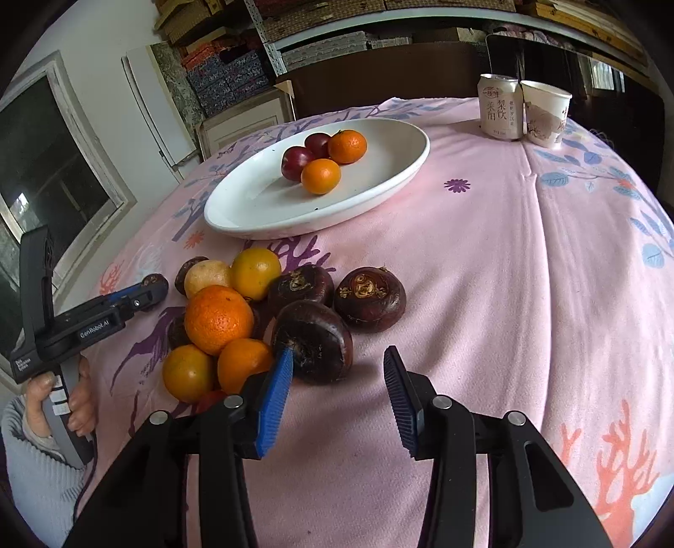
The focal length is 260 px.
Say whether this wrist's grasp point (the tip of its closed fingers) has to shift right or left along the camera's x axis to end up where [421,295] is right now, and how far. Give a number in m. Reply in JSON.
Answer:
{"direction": "right", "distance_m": 0.050}

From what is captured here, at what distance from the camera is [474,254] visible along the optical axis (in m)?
0.159

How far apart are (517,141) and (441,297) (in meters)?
0.287

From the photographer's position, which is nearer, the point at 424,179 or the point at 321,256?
the point at 321,256

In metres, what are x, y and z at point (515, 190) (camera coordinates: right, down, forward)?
(0.162, -0.089, 0.185)

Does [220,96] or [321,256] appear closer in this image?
[321,256]

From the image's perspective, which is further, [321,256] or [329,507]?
[321,256]

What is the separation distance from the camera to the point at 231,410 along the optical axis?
0.223ft

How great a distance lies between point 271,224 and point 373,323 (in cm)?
10.3

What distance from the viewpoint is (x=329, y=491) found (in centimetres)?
9.6

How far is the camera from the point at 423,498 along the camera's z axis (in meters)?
0.082

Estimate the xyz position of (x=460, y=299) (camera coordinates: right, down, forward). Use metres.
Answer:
(0.072, 0.007, 0.143)

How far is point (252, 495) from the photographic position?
101mm

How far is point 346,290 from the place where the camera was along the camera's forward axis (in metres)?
0.148

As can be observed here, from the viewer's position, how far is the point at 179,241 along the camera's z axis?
0.999 ft

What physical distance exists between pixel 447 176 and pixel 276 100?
3.663 feet

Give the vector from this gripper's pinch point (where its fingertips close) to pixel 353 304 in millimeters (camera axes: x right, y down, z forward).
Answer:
(7, -27, 12)

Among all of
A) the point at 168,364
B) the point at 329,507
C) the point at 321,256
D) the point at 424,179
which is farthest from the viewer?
the point at 424,179

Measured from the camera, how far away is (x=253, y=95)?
95.3 cm

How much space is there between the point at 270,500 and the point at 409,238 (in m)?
0.193

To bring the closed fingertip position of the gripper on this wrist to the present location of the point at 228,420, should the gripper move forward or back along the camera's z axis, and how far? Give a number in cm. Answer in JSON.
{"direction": "back", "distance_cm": 6.5}

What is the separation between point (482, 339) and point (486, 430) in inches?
2.84

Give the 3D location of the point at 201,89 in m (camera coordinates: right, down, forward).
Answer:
(-0.812, -1.172, 1.038)

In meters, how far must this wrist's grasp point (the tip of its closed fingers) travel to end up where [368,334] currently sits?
0.026

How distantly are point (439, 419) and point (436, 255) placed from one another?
126 millimetres

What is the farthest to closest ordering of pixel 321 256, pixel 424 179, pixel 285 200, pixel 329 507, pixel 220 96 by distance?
pixel 220 96 → pixel 285 200 → pixel 424 179 → pixel 321 256 → pixel 329 507

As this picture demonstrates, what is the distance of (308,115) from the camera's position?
100.7 centimetres
